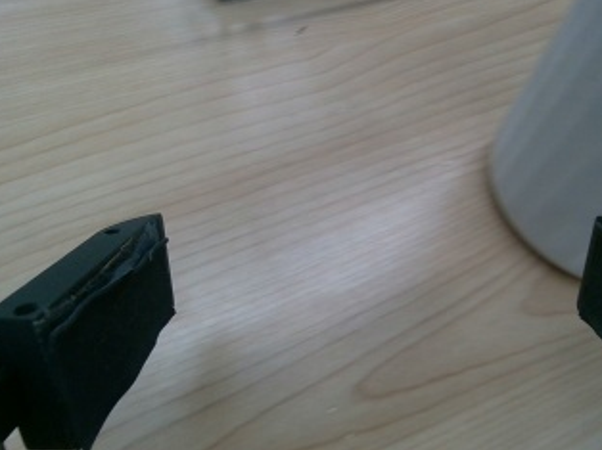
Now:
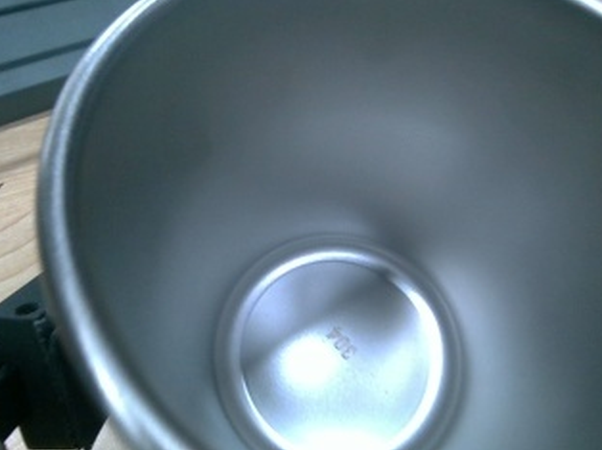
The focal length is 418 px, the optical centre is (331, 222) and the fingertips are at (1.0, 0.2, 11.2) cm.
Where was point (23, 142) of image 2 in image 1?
out of view
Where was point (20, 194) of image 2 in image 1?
[319, 36]
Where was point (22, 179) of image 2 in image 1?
[318, 25]
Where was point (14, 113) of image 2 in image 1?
out of view
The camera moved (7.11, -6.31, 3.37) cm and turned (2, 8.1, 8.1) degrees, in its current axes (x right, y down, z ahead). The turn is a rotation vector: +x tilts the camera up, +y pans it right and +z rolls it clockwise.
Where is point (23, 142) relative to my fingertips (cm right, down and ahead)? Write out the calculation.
Same point in image 1: out of view, so can't triangulate
Depth by eye ~ 16.3 cm
Right of the camera ~ -12.2 cm
Down from the camera ~ -3.2 cm
From the fingertips = (right, down, depth) - fingertips = (-12.2, -3.2, 16.3) - (1.0, 0.2, 11.2) = (-13.2, -3.4, 5.1) cm
If I closed now, would that point be between the fingertips? no
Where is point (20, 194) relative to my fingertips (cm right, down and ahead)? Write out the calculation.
Same point in image 1: (319, 36)
Lens distortion: small
With the camera's turn undone = (319, 36) rotated by (-2, -8.1, -8.1) degrees = (235, 58)
Shift in x = 235 - 20 = 215 px
Pixels from centre = 235 - 331 = -96 px
Depth = (focal length * move right - pixels from centre * move ahead) / shift = (418 * 7.11 - (-96) * 3.37) / 215 = (2971.98 - (-323.52)) / 215 = 3295.5 / 215 = 15.3 cm
Right of the camera ~ -11.6 cm
Down from the camera ~ -1.0 cm
From the fingertips = (right, down, depth) - fingertips = (-11.6, -1.0, 15.3) - (1.0, 0.2, 11.2) = (-12.6, -1.2, 4.1) cm
If I closed now, would that point be between the fingertips? no
